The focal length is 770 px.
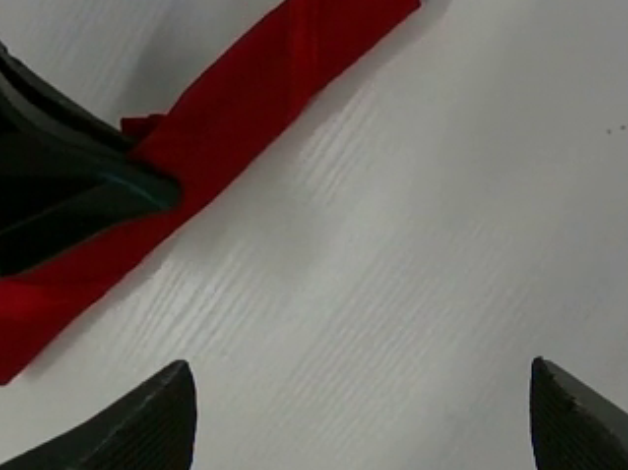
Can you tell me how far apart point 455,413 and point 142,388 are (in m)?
0.209

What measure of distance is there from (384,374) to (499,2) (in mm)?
157

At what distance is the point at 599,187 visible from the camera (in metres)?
0.290

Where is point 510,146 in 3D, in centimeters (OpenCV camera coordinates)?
(7.8, -3.5, 30.1)

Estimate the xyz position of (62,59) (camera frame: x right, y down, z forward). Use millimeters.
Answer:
(-116, -81, 368)

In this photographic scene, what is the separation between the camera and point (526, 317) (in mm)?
301

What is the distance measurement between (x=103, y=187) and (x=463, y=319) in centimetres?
15.1

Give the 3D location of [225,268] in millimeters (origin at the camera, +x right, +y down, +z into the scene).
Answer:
(-39, 15, 344)

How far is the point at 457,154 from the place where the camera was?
1.011ft

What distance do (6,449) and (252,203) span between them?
0.592 feet

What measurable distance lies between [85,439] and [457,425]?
0.758ft

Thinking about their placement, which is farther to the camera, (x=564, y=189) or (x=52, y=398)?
(x=52, y=398)

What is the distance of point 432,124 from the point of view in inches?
12.26

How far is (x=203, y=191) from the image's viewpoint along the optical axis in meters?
0.334

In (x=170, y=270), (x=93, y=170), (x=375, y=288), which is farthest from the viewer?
(x=170, y=270)

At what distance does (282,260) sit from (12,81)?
12.6 centimetres

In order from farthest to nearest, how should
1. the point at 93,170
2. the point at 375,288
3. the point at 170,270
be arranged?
the point at 170,270 → the point at 375,288 → the point at 93,170

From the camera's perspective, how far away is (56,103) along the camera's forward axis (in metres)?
0.289

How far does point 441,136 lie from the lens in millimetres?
310

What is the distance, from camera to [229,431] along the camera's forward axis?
34.6 cm

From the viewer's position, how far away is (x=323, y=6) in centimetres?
30.5

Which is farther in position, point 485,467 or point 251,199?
point 251,199

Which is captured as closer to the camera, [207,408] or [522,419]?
[522,419]
